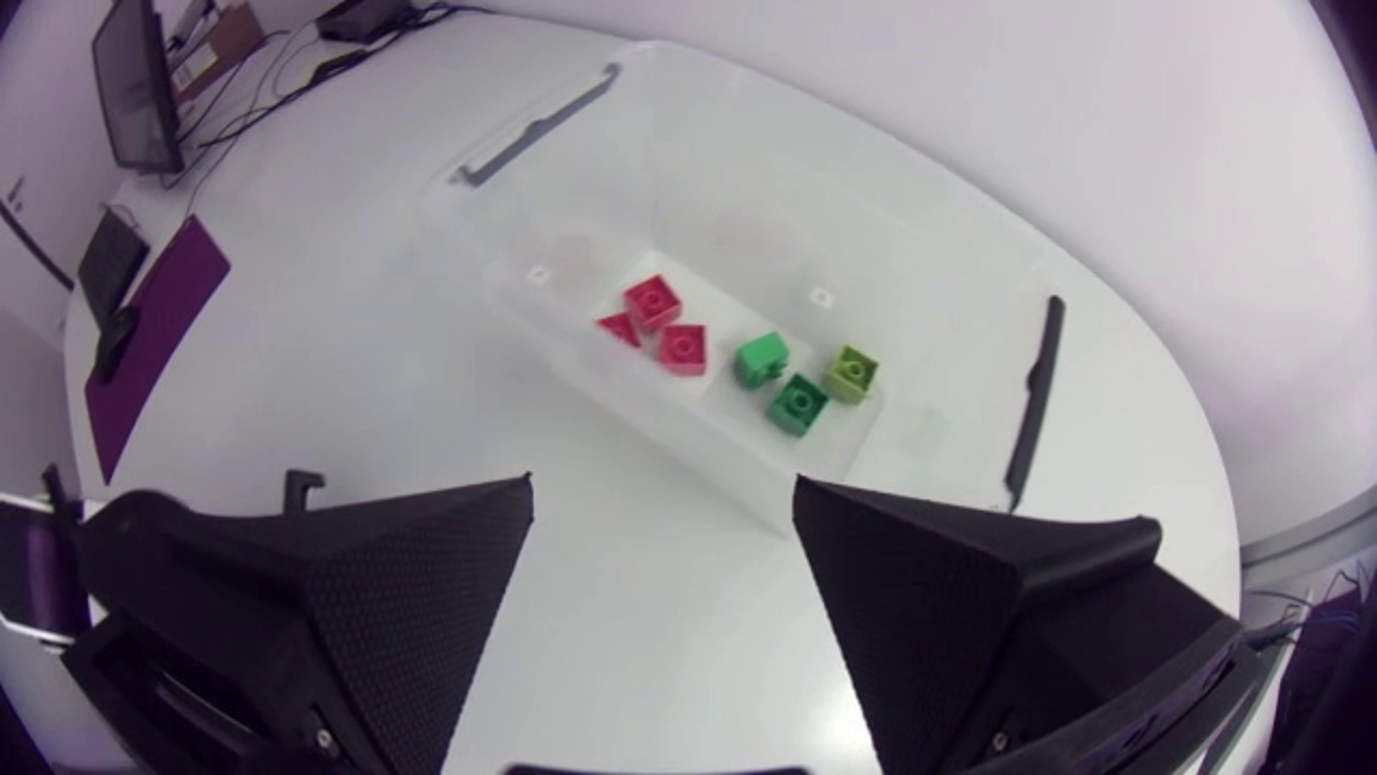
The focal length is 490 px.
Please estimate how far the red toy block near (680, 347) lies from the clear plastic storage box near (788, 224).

Around 4.5 inches.

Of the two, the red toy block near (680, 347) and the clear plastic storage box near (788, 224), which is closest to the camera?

The clear plastic storage box.

